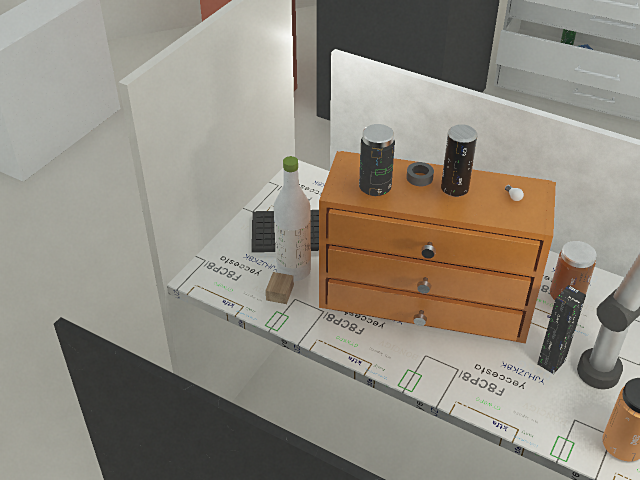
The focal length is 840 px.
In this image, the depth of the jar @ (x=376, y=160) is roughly 5.0 feet.
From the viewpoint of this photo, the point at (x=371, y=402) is 7.8 feet away.
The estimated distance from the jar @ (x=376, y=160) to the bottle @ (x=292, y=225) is 0.9 feet.
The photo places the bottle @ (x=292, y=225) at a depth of 5.7 feet.
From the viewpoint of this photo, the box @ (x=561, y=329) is 5.1 feet away.
